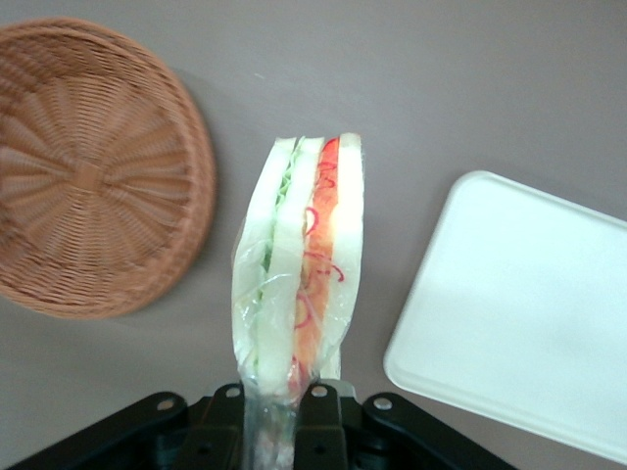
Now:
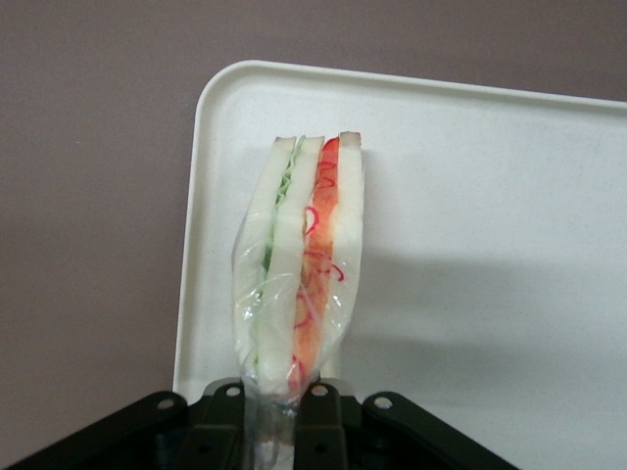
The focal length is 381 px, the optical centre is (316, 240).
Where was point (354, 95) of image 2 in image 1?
[532, 198]
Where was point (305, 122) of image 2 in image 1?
[503, 206]
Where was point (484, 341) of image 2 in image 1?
[562, 337]
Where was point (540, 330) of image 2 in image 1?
[592, 337]
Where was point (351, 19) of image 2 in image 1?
[541, 158]
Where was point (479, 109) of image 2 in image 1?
[592, 219]
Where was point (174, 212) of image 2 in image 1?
[416, 237]
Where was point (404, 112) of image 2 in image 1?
[555, 212]
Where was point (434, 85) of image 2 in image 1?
[575, 203]
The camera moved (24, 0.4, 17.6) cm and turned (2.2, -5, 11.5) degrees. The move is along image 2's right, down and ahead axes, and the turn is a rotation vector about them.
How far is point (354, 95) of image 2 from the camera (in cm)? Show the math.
In image 1: (532, 198)
Lens distortion: small
With the camera's turn undone = (532, 198) rotated by (-2.2, 5, -11.5) degrees = (564, 163)
Disparity in x = 564 − 354 = 210 px
Pixels from centre = 564 − 316 = 248 px
Depth = (focal length × move right − pixels from centre × move ahead) ÷ disparity = (381 × 24 − 248 × 17.6) ÷ 210 = (9144 − 4364.8) ÷ 210 = 4779.2 ÷ 210 = 22.8 cm
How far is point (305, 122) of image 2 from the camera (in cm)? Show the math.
In image 1: (503, 206)
Lens distortion: small
With the camera's turn undone = (503, 206) rotated by (-2.2, 5, -11.5) degrees = (535, 178)
Disparity in x = 535 − 305 = 230 px
Pixels from centre = 535 − 316 = 219 px
Depth = (focal length × move right − pixels from centre × move ahead) ÷ disparity = (381 × 24 − 219 × 17.6) ÷ 230 = (9144 − 3854.4) ÷ 230 = 5289.6 ÷ 230 = 23.0 cm
